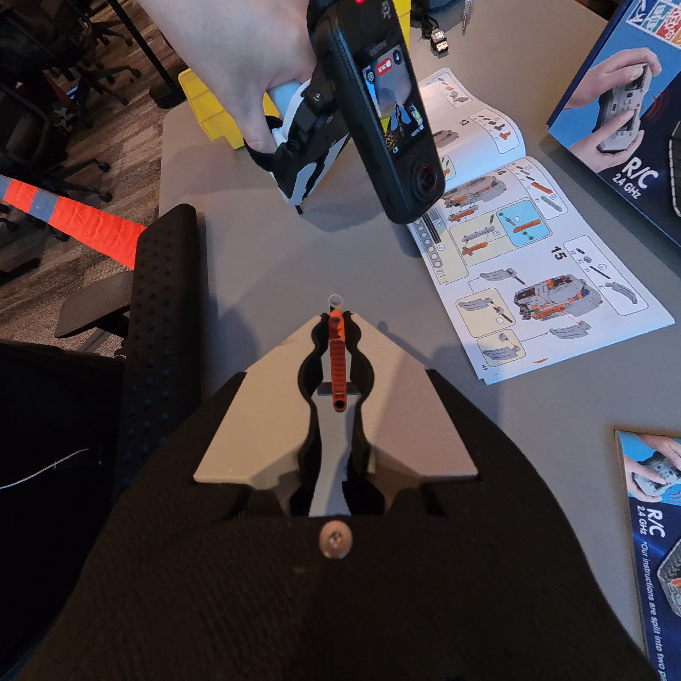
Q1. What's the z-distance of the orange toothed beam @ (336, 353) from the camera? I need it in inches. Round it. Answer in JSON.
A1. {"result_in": 6}

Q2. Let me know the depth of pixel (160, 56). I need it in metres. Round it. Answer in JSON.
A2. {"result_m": 2.58}

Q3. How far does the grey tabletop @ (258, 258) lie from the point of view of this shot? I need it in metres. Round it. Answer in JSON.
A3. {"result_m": 0.33}

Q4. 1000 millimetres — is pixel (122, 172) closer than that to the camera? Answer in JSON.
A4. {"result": false}

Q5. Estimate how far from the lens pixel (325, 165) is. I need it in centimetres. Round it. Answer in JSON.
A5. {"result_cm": 26}

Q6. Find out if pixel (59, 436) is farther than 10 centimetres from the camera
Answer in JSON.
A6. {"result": true}

